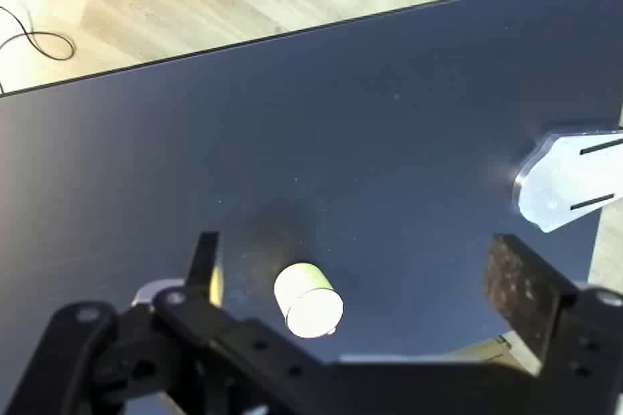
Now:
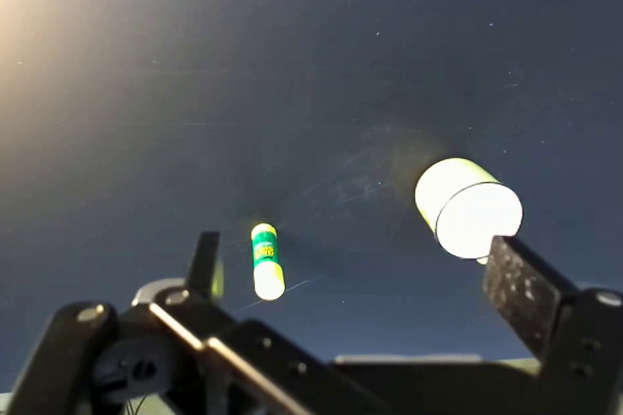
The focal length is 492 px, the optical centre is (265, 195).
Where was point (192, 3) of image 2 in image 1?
[80, 212]
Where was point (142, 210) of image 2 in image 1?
hidden
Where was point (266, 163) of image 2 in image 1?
hidden
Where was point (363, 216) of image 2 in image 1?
[242, 314]
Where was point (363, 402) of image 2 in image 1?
on the gripper
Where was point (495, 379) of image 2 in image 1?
on the gripper
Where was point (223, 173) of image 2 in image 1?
hidden
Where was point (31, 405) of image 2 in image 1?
on the gripper
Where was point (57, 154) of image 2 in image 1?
out of view
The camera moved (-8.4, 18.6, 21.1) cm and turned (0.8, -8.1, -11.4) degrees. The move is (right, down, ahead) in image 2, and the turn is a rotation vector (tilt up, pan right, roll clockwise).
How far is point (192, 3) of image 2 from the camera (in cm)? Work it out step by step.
Same point in image 1: (80, 212)
Lens distortion: small
With the camera's turn undone = (80, 212) rotated by (-0.8, 8.1, 11.4) degrees = (155, 189)
Shift in y = 189 - 3 = 186 px
Pixels from centre = 189 - 195 = -6 px
Depth = (focal length * move down - pixels from centre * move ahead) / shift = (492 * 18.6 - (-6) * 21.1) / 186 = (9151.2 - (-126.6)) / 186 = 9277.8 / 186 = 49.9 cm
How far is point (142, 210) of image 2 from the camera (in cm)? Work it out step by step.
Same point in image 1: hidden, so can't triangulate
Estimated depth ≈ 59.5 cm
